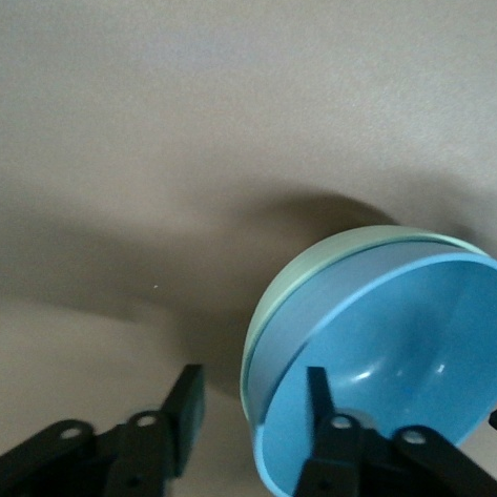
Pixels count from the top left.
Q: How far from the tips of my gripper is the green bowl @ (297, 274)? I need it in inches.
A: roughly 2.2 in
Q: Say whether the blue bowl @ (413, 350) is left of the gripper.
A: no
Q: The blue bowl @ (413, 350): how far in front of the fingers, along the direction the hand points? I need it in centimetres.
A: roughly 6.0 cm
